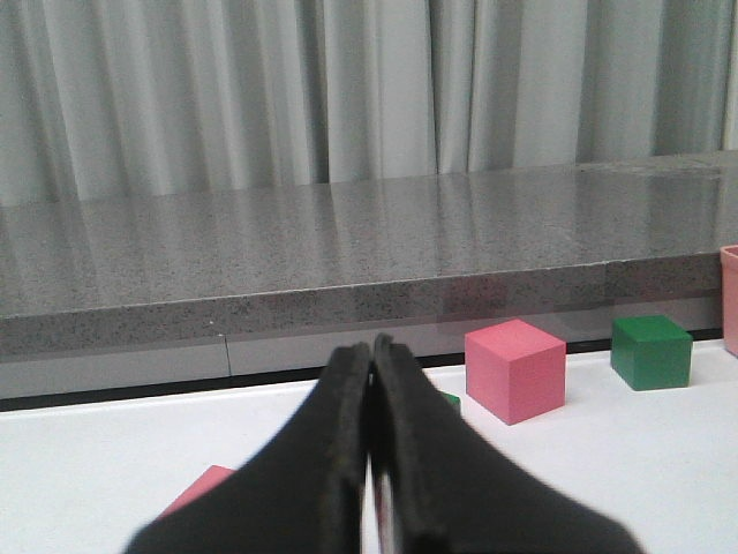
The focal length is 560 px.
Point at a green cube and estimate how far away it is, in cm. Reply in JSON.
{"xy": [652, 349], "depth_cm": 49.0}
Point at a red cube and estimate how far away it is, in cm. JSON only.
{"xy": [516, 362], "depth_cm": 45.2}
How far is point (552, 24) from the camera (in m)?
1.108
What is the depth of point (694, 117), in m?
1.186
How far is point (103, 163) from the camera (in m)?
1.118
